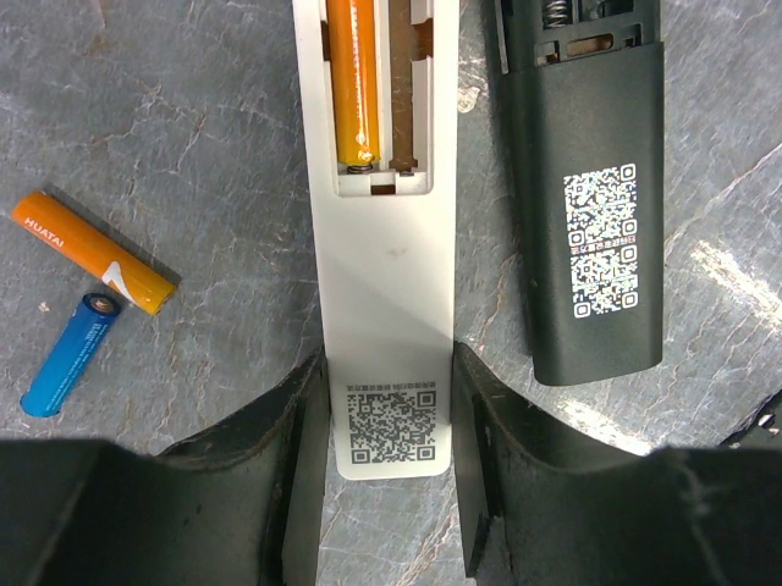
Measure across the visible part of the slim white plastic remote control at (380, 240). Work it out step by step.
True size ~ 3.5 cm
Edges: (314, 240), (455, 240)
Size in the image = 455 - 314 = 141 px
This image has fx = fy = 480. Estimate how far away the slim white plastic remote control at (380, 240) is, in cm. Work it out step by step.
Distance from the camera = focal length * true size / size in the image = 480 * 3.5 / 141 = 11.9 cm
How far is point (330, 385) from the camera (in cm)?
12.8
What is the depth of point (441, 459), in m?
0.146
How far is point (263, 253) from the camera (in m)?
0.139
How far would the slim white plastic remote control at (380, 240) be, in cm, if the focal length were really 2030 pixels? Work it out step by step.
Distance from the camera = focal length * true size / size in the image = 2030 * 3.5 / 141 = 50.4 cm
